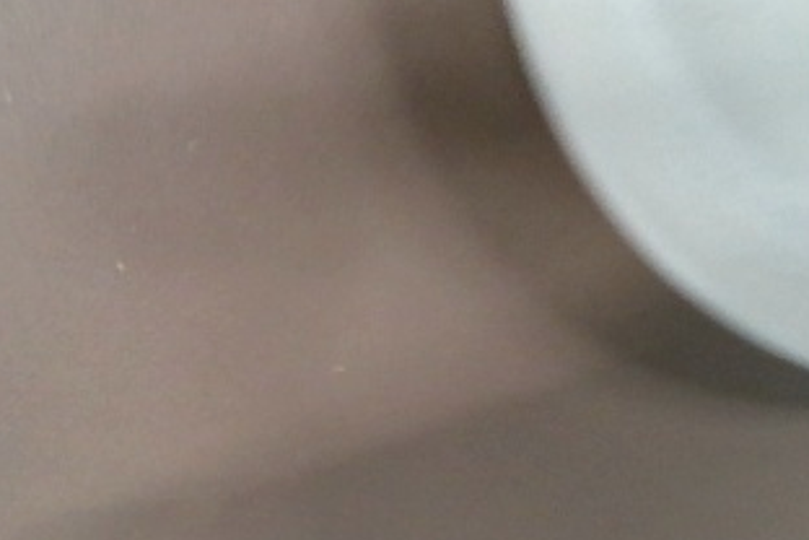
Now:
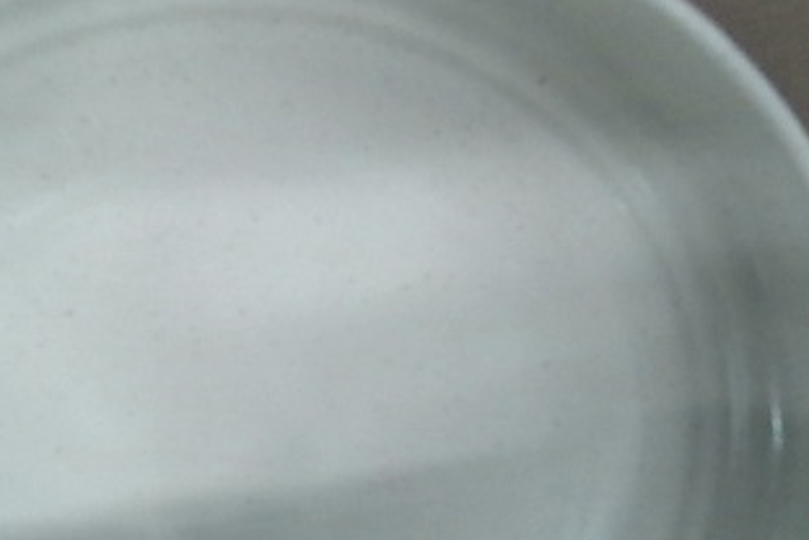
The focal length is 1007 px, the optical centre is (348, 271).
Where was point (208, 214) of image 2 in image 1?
out of view
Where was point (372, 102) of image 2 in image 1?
out of view
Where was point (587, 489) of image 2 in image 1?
out of view
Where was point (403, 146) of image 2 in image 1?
out of view
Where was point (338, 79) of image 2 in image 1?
out of view
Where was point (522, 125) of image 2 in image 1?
out of view
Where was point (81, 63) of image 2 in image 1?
out of view
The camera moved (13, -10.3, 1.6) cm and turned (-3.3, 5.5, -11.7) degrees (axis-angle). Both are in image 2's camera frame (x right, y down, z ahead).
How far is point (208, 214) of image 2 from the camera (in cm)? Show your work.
Same point in image 1: out of view, so can't triangulate
Depth by eye ≈ 14.7 cm
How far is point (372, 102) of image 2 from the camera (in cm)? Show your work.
Same point in image 1: out of view, so can't triangulate
Depth by eye ≈ 14.3 cm
